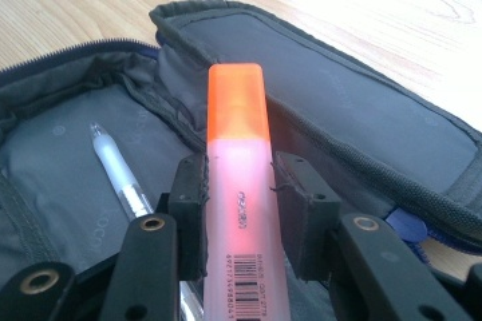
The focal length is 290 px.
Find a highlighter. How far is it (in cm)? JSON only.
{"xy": [245, 290], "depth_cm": 6.9}
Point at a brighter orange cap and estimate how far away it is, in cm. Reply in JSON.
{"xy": [237, 117], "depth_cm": 9.4}
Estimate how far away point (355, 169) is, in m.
0.118
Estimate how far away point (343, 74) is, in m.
0.176
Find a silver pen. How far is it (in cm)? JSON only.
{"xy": [125, 183], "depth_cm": 14.6}
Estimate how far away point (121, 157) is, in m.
0.155
